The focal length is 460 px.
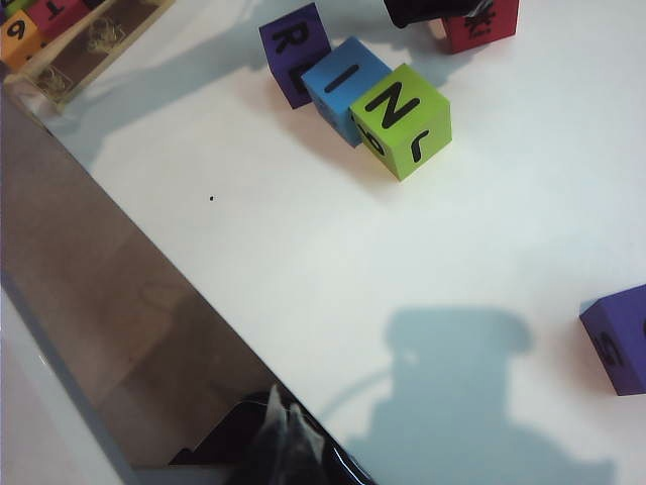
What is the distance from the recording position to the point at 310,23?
0.364 metres

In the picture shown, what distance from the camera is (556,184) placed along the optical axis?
1.050 ft

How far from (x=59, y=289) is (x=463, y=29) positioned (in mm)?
1380

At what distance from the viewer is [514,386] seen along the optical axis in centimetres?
28.5

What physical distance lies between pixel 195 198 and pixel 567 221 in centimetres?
29.3

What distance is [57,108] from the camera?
0.489 meters

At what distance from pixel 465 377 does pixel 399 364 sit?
43mm

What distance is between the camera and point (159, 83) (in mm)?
463

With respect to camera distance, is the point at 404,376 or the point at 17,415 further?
the point at 17,415

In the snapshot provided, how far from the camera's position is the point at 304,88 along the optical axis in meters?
0.384

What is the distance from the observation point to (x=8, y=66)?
47.3cm

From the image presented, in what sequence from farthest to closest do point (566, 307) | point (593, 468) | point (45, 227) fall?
point (45, 227) → point (566, 307) → point (593, 468)

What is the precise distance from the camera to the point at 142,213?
412 millimetres

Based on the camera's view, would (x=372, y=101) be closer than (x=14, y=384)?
Yes

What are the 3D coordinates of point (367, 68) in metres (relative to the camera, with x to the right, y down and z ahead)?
(0.029, -0.126, 0.336)

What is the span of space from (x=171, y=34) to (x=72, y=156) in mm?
161

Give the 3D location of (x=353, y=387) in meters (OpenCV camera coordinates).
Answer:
(0.017, 0.099, 0.311)

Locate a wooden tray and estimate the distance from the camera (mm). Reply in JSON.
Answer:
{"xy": [71, 52], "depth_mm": 462}
